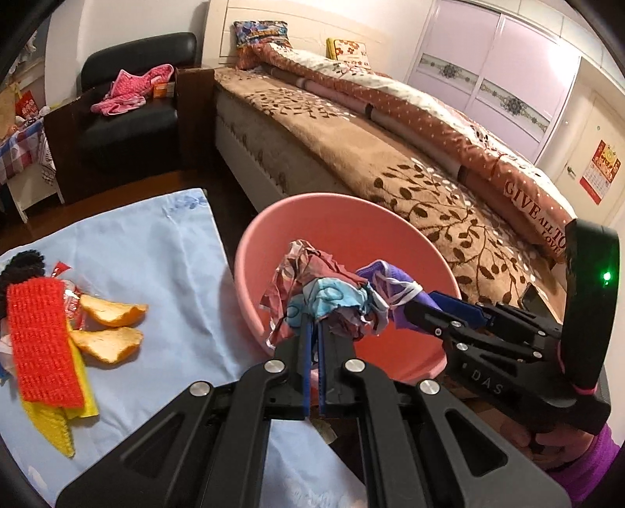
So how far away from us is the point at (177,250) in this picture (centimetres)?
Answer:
about 21.3 centimetres
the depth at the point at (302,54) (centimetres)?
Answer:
about 86.2 centimetres
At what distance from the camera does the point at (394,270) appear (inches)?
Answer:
about 7.4 inches
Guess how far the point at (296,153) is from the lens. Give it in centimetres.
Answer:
about 54.4 centimetres
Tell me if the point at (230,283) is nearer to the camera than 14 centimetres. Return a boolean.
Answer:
false
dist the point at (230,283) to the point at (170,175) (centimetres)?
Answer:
about 117.5 centimetres
